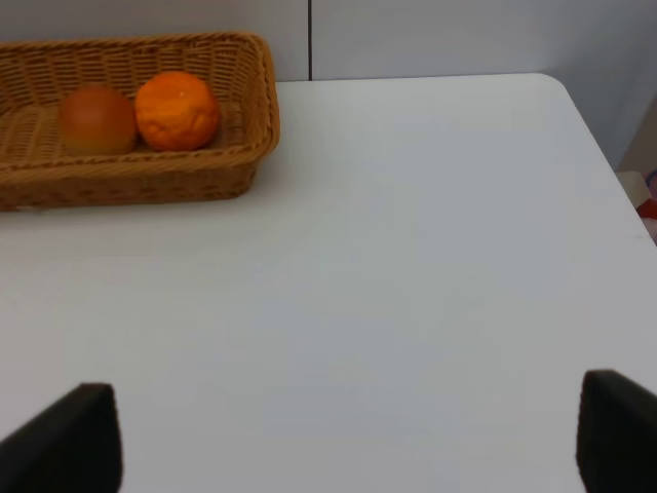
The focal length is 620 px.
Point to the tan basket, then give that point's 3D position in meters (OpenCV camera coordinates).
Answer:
(155, 180), at (-0.138, -0.057, 0.495)

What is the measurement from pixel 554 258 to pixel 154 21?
1.386 ft

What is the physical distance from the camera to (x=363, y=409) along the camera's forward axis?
40.1 cm

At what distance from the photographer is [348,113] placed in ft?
2.012

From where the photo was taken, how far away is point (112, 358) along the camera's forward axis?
1.402 ft

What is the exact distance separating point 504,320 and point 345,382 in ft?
0.412

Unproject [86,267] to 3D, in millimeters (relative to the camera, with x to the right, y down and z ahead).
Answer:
(-187, 13, 482)

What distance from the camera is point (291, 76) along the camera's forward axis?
646 mm

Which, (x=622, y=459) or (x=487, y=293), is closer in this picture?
(x=622, y=459)

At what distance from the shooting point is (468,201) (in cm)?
52.9

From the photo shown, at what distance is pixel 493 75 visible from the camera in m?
0.656

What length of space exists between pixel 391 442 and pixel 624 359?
0.567 feet

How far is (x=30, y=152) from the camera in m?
0.562

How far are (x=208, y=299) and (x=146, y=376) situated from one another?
0.073m

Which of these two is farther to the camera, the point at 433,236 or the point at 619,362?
the point at 433,236

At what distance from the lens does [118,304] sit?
45.8 centimetres

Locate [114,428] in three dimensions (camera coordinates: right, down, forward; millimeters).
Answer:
(-40, 33, 117)

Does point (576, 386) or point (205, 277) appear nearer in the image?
point (576, 386)
